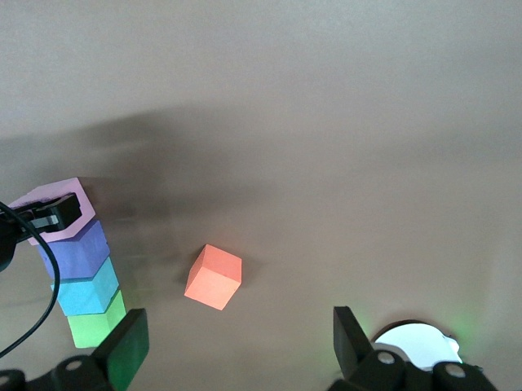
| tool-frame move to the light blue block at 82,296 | 0.24 meters left; 0.11 meters down; 0.26 meters forward |
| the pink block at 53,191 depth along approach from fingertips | 0.24 meters |
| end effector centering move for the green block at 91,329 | 0.24 meters left; 0.17 meters down |
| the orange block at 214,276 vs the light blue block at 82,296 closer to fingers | the orange block |
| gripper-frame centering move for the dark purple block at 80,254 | 0.23 meters left; 0.04 meters down |
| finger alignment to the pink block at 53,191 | 0.25 meters left; 0.04 meters up |
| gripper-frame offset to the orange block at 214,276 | 0.05 meters left; 0.08 meters down; 0.27 meters forward |
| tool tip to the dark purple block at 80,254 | 0.34 meters |
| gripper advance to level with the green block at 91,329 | 0.29 meters |
